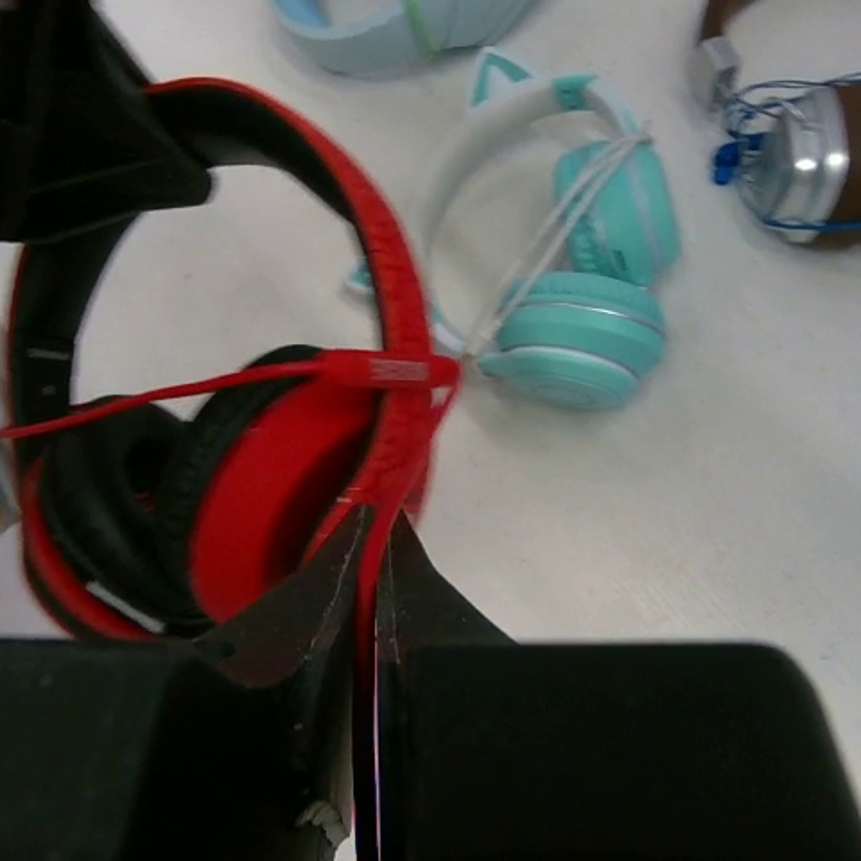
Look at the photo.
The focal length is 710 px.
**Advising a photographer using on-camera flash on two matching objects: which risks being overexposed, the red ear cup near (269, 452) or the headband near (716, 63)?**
The red ear cup

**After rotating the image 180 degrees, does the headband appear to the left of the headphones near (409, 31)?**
Yes

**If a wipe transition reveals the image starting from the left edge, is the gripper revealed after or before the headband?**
Before

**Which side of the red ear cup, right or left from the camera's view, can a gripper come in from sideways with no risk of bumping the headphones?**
Left

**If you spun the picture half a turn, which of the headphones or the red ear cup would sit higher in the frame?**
The red ear cup

